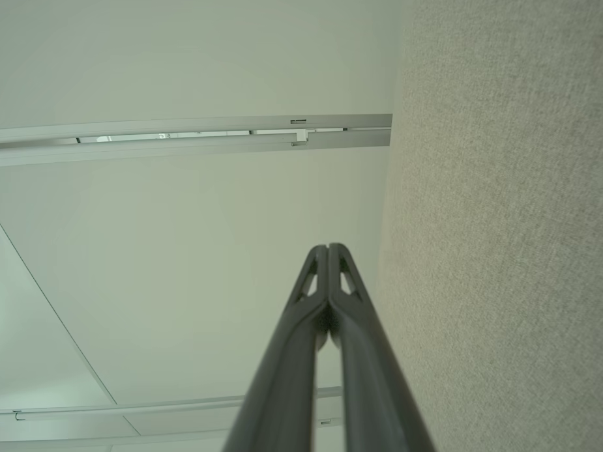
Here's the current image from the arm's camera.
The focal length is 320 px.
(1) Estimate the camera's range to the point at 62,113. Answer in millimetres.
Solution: 596 millimetres
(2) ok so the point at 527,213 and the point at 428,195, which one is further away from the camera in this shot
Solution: the point at 428,195
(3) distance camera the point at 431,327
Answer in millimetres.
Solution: 292 millimetres
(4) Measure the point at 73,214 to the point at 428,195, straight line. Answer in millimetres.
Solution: 729 millimetres
